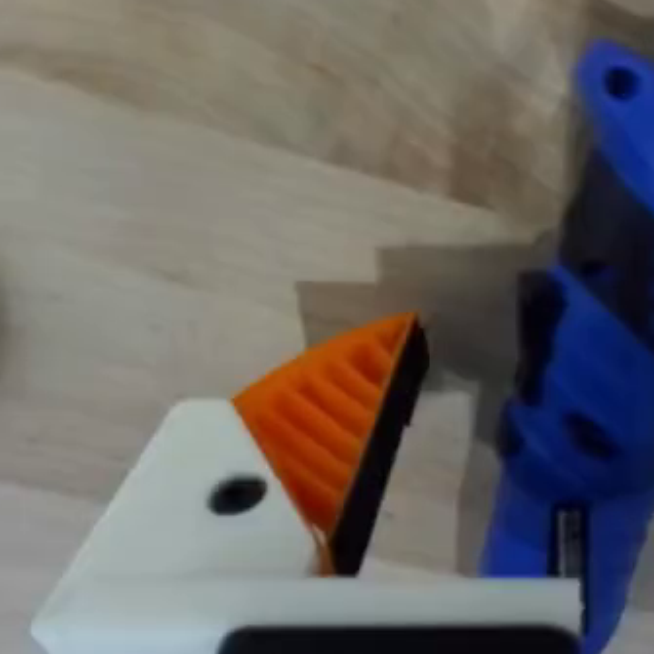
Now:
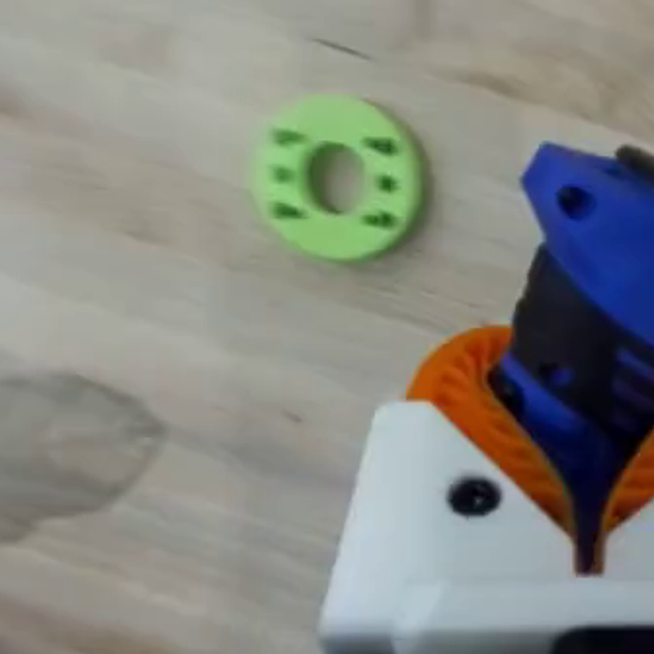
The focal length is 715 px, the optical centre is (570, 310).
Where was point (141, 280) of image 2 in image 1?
out of view
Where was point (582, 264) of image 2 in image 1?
moved
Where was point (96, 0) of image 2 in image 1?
out of view
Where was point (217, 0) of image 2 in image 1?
out of view
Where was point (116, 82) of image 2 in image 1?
out of view
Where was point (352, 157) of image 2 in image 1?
out of view
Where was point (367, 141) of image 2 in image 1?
out of view
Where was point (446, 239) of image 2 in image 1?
[84, 329]
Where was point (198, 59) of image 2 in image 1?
out of view
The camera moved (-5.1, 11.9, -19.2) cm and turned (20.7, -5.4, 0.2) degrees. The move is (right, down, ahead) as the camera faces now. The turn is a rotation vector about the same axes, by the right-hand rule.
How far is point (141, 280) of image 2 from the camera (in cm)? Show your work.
In image 1: out of view, so can't triangulate
Depth by eye ≈ 40.5 cm
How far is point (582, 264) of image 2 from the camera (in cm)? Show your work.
In image 1: it moved, so can't triangulate
Depth by eye ≈ 16.7 cm
